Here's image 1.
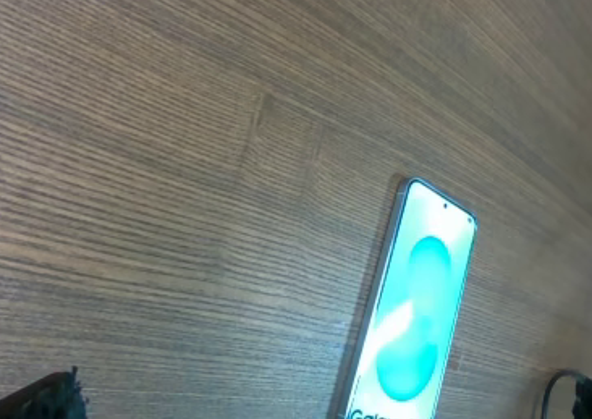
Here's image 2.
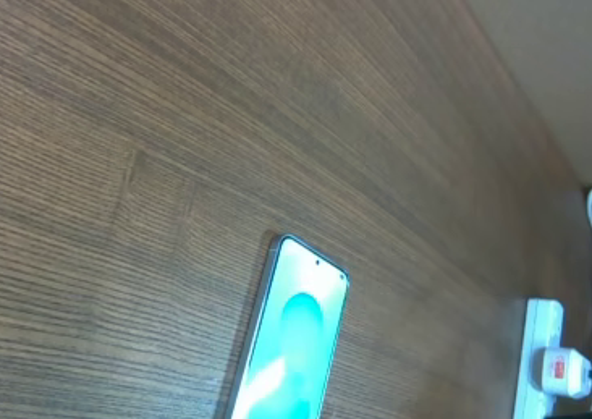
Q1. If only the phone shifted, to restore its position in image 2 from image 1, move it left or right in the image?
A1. left

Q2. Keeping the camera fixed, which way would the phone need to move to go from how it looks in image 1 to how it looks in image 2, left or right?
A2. left

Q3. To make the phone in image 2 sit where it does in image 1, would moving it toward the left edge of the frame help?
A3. no

